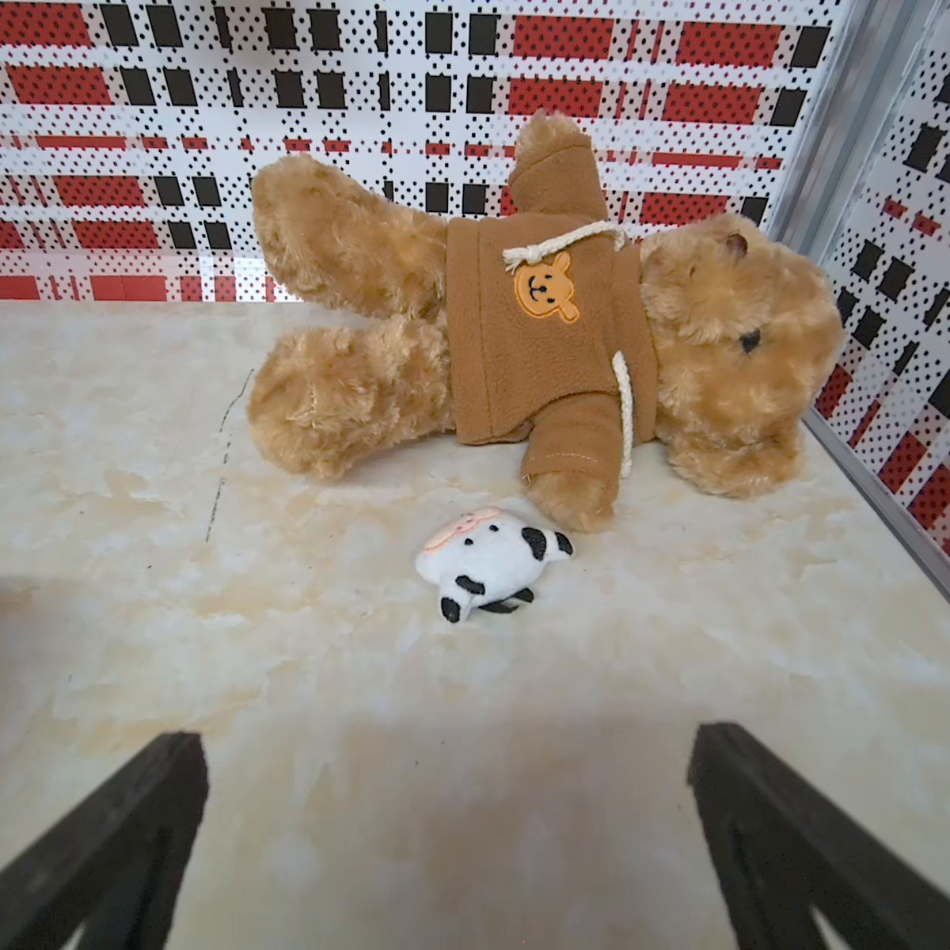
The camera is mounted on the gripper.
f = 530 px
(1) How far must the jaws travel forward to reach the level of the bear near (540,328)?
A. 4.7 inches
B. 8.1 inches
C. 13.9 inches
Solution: B
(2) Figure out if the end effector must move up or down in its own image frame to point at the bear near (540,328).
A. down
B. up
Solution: B
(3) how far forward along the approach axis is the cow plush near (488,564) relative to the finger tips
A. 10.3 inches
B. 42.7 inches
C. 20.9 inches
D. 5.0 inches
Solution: D
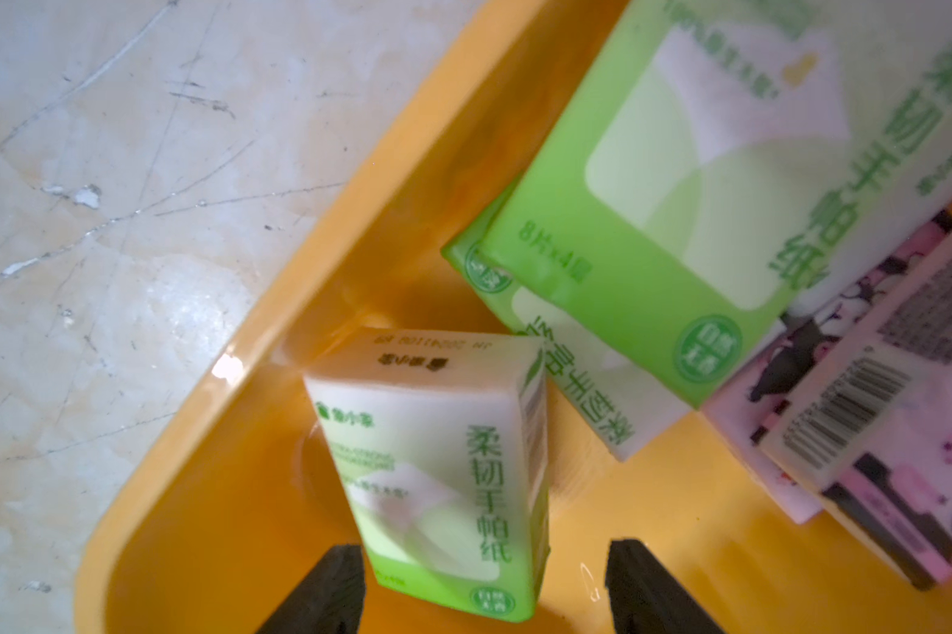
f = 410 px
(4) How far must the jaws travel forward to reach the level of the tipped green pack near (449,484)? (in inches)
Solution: 0.3 inches.
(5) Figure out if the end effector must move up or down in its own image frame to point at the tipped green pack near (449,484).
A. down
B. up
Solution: B
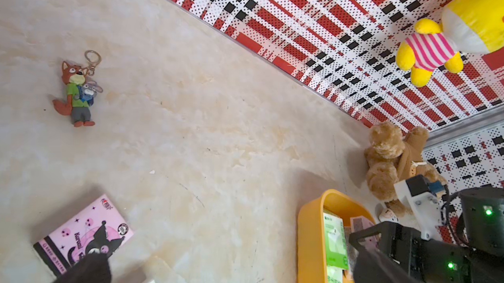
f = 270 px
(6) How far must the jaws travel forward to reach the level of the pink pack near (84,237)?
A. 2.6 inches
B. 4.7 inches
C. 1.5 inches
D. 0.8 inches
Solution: B
